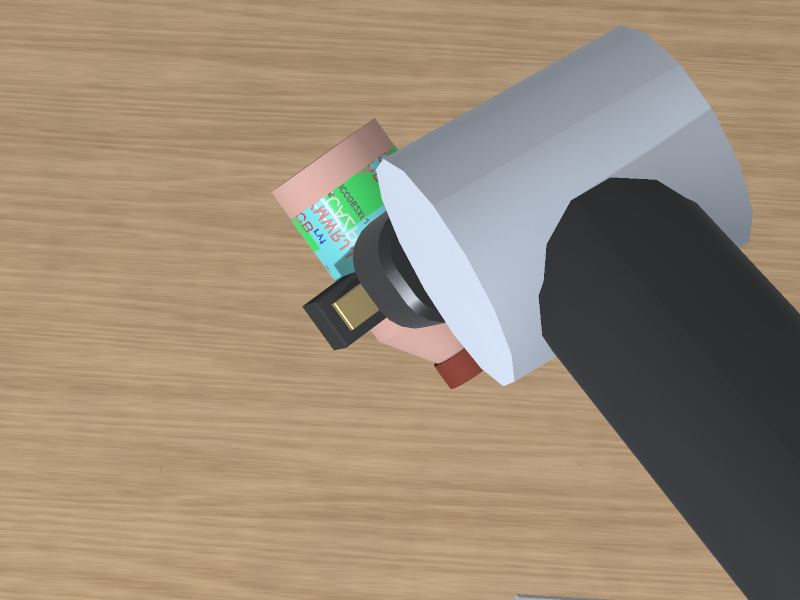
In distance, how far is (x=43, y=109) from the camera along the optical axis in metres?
1.99

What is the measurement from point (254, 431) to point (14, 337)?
0.25m

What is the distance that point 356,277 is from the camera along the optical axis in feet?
2.82

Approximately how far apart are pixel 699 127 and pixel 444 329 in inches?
10.42

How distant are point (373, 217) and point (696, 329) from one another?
305 mm

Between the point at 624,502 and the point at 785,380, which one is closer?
the point at 785,380

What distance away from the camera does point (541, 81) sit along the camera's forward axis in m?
0.67

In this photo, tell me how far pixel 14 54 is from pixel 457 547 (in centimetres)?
66.3

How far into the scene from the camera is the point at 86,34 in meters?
2.02

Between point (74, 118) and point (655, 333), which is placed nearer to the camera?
point (655, 333)

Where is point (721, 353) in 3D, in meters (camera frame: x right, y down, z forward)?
(0.095, 0.016, 0.591)

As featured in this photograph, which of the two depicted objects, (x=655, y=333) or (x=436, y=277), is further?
(x=436, y=277)

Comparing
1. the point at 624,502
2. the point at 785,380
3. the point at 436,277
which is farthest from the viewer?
the point at 624,502

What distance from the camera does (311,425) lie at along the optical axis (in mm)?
1894

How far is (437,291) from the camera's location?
70.4cm

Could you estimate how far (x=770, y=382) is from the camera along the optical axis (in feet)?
1.90

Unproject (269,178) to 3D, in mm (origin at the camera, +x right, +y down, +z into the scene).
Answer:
(-128, -119, 1972)

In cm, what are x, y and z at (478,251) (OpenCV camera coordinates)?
(2.5, -1.5, 63.7)

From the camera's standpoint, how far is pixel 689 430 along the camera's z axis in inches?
23.10

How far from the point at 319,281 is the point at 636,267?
132.8 cm

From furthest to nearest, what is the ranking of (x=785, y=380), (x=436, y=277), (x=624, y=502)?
(x=624, y=502) → (x=436, y=277) → (x=785, y=380)

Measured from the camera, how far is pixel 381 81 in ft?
6.58

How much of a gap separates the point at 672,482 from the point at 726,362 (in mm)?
40
